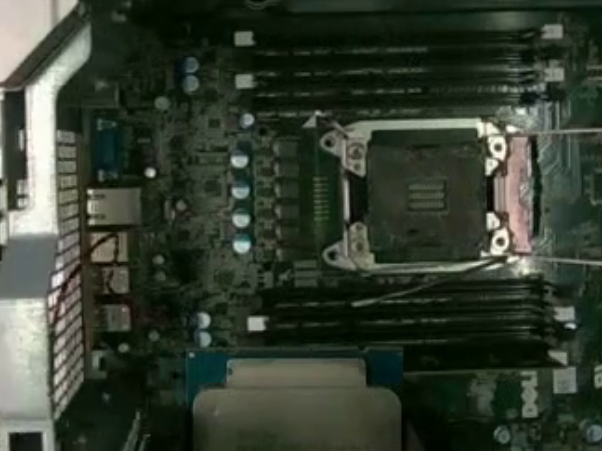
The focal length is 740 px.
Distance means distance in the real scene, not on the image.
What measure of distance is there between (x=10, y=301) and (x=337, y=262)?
0.189 m

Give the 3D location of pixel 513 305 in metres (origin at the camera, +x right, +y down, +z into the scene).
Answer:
(0.105, 0.039, 0.377)

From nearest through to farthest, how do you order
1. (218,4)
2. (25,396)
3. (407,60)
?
(25,396)
(218,4)
(407,60)

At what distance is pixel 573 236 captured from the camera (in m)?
0.380

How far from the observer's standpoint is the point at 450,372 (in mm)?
379

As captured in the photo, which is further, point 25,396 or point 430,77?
point 430,77

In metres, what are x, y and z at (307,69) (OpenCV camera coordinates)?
(0.003, -0.077, 0.359)

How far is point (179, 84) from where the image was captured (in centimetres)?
35.6

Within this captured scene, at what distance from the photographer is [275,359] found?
6.31 inches

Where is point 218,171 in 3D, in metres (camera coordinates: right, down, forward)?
(-0.041, -0.027, 0.362)

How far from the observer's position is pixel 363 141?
36.1 cm

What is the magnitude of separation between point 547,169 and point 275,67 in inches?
5.71

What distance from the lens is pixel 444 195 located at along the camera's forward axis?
369 millimetres

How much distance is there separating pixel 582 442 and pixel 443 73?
19.8 cm

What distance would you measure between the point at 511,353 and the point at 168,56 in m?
0.224

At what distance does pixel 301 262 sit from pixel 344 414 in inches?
8.46

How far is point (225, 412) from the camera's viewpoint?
0.155 metres

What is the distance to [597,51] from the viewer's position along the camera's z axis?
372 mm

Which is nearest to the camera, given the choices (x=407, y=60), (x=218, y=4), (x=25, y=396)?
(x=25, y=396)

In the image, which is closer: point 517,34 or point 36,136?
point 36,136

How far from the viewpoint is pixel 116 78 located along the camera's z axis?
35.4 centimetres

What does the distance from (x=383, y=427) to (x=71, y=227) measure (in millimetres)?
191

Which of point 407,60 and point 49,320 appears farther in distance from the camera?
point 407,60
